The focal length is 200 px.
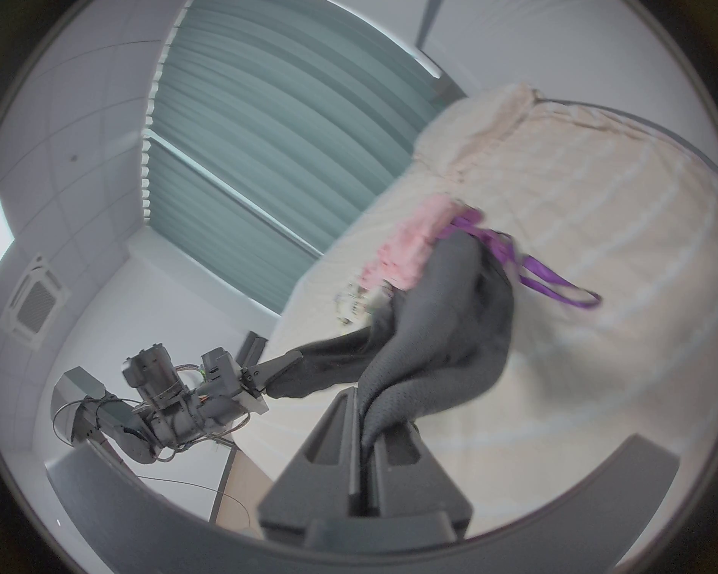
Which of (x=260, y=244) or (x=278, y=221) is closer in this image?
(x=278, y=221)

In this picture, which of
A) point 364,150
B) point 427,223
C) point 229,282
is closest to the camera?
point 427,223

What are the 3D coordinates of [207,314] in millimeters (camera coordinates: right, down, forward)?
(-2292, 418, 2506)

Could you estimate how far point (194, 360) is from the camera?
214.9cm

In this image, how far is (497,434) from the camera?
0.151m

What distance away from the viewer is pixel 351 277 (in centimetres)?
76.9

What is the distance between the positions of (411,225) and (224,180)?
204.1 centimetres

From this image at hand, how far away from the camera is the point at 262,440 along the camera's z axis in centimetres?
57.0

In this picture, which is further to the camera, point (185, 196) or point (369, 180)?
point (185, 196)

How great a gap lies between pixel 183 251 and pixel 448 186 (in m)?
3.477

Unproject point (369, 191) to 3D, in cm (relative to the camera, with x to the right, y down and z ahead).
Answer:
(8.6, -77.9, 151.6)

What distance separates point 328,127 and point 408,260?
1.412 m

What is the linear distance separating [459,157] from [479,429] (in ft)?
2.103

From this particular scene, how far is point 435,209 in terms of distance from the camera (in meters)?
0.391

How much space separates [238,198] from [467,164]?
1991 millimetres

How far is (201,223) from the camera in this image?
76.53 inches

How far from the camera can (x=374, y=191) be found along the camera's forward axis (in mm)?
1511

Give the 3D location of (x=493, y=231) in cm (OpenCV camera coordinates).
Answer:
(22.9, -9.4, 28.7)

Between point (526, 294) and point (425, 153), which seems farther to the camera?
point (425, 153)

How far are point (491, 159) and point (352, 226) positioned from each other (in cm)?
98.7

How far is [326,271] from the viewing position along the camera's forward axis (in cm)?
118.9

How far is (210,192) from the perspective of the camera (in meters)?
1.641

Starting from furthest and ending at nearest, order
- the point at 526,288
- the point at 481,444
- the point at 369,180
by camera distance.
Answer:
the point at 369,180
the point at 526,288
the point at 481,444
